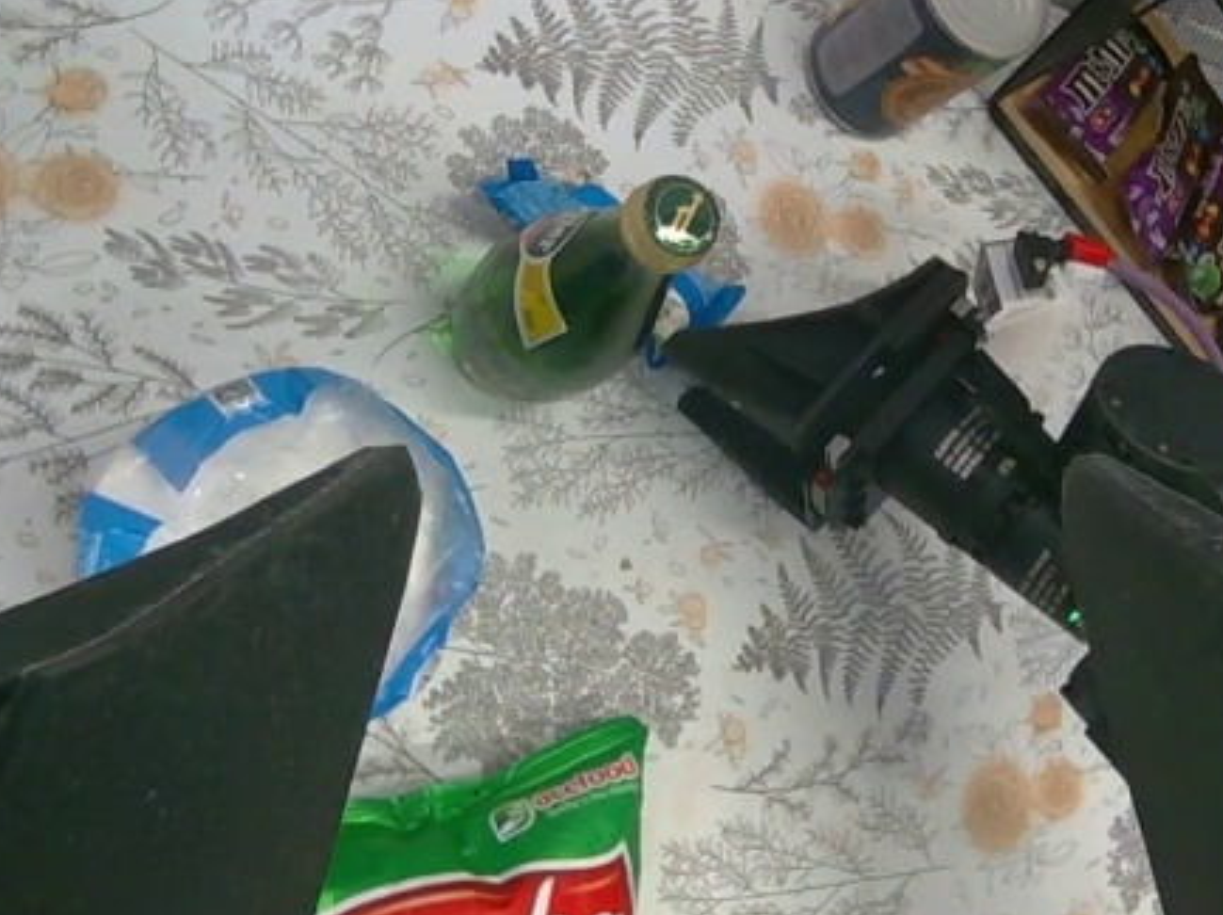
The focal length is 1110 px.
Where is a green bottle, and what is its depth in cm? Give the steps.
Position in the image: (557, 306)
Opposite edges: (547, 218), (629, 354)
Size in the image = √((629 − 547)² + (354 − 218)²) = 159 px
Actual size ≈ 5.5 cm
Distance = focal length × actual size ÷ size in the image = 1110 × 5.5 ÷ 159 = 38.4 cm
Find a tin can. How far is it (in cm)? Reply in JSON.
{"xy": [958, 7], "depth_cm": 50.5}
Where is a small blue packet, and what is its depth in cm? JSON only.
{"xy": [521, 193], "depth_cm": 47.1}
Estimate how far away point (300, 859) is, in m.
0.113
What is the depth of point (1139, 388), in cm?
37.6
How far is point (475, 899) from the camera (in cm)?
37.2
